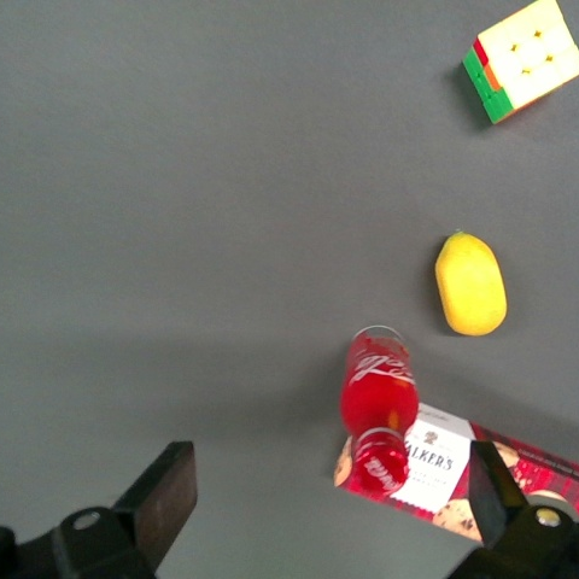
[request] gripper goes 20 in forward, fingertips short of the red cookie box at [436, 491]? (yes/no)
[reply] No
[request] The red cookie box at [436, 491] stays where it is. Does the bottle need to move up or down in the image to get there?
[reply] Down
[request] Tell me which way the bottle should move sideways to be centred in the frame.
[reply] Left
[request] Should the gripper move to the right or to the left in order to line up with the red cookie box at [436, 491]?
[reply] Right
